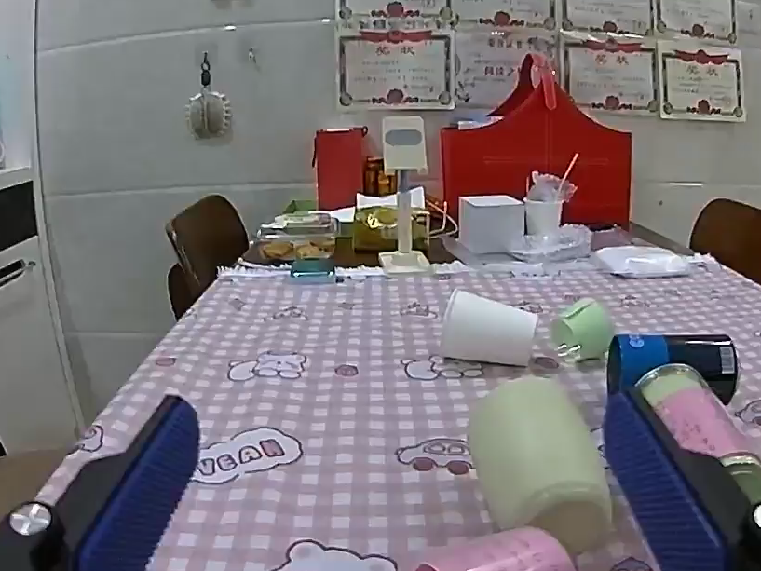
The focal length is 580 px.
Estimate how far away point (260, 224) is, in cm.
139.9
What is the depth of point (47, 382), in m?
1.343
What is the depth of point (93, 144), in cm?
133.1
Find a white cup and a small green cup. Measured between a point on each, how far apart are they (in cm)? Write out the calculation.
White cup: at (488, 328), depth ≈ 54.6 cm
Small green cup: at (581, 331), depth ≈ 53.9 cm
Difference in the image plane ≈ 9.3 cm
Depth difference = 54.6 - 53.9 = 0.7 cm
Distance = sqrt(difference in the image plane^2 + depth difference^2) = sqrt(9.3^2 + 0.7^2) = 9.3 cm
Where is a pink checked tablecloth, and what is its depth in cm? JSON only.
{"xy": [302, 387], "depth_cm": 51.8}
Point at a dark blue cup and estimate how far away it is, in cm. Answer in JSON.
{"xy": [703, 355], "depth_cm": 42.6}
